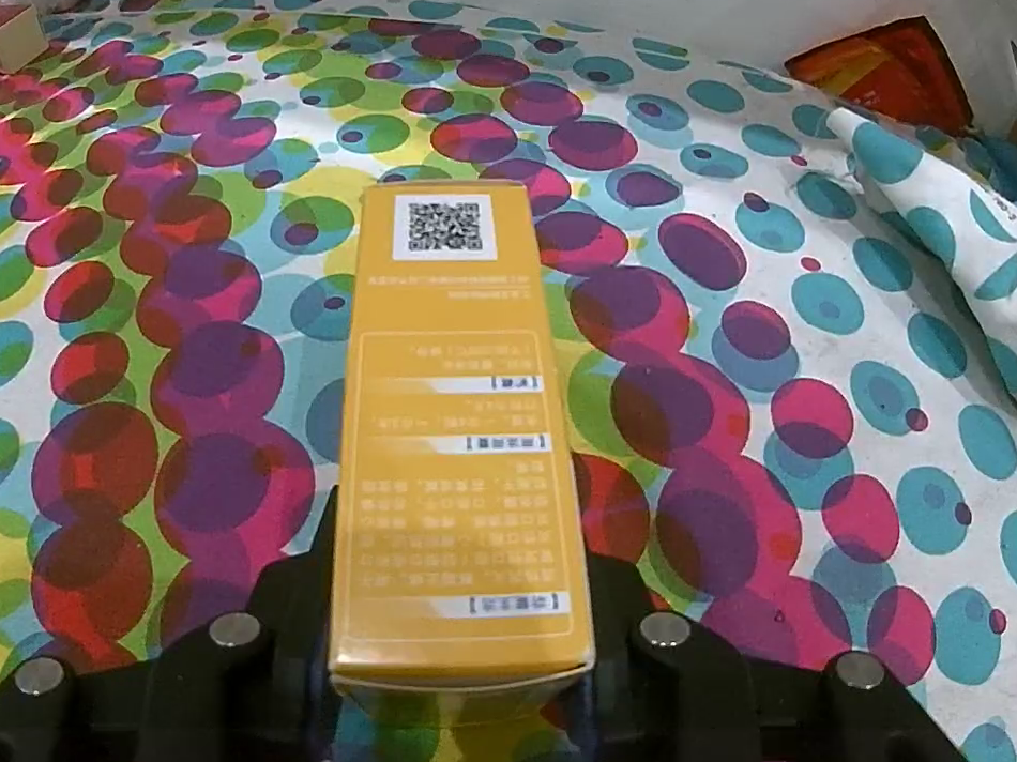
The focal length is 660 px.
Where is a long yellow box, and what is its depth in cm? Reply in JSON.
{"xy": [463, 588], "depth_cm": 7.2}
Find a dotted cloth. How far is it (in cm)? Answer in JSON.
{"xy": [23, 399], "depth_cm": 14.7}
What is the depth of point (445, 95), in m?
0.233
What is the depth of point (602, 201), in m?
0.193
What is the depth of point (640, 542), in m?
0.125
